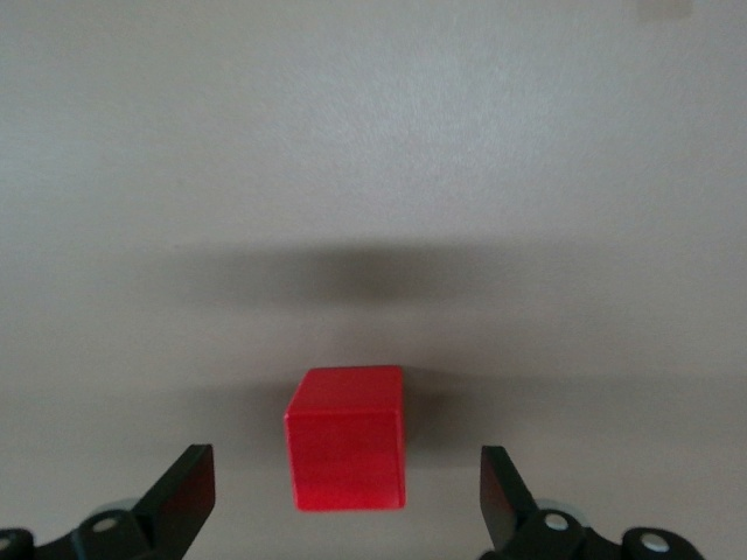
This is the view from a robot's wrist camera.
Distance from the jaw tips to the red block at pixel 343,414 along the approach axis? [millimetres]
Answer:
Approx. 14mm.
